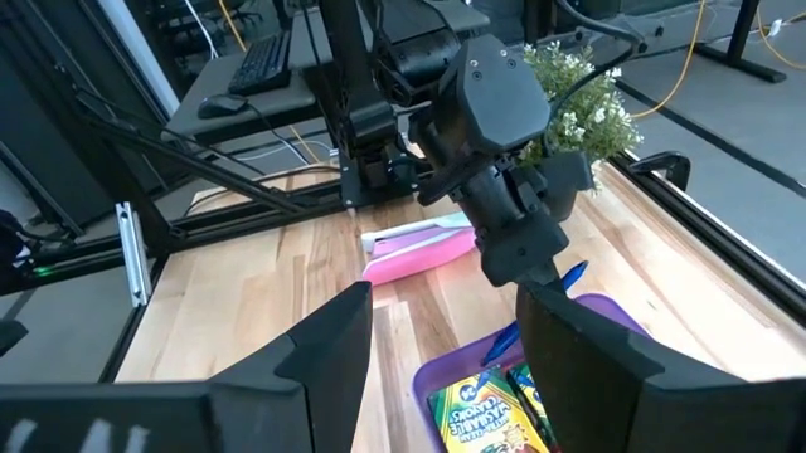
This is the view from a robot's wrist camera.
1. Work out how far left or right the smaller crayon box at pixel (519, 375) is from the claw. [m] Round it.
Right 0.09 m.
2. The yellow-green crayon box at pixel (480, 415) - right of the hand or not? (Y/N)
Y.
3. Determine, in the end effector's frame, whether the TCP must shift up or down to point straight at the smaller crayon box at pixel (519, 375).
Down.
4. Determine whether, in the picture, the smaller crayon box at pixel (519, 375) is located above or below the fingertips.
Below.
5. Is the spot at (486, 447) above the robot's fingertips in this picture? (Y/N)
N.
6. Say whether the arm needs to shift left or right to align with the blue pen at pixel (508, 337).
Right.
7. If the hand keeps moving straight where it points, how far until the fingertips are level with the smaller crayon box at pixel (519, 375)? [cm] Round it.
20 cm.
